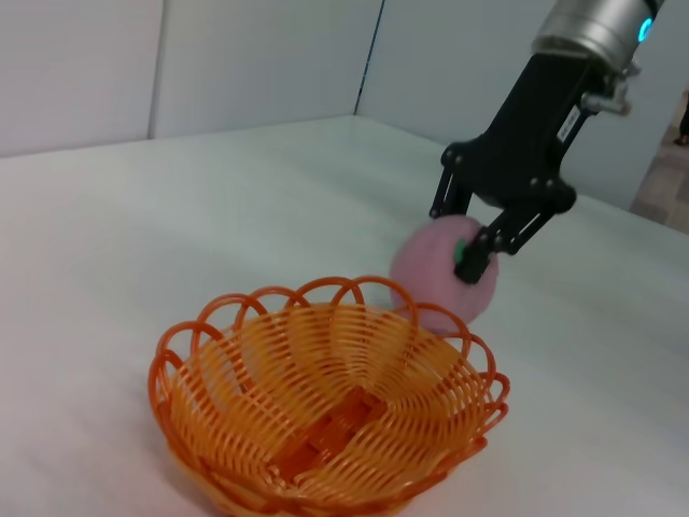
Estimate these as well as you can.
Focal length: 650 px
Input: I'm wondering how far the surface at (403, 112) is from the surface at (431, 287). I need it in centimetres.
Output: ~55.0 cm
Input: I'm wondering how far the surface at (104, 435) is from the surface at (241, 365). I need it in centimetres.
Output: ~6.1 cm
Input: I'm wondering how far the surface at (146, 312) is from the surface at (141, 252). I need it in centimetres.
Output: ~6.9 cm
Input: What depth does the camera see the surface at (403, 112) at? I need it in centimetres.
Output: ~86.4 cm
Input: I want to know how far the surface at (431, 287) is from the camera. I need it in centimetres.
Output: ~35.7 cm
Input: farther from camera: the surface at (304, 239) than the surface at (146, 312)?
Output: Yes
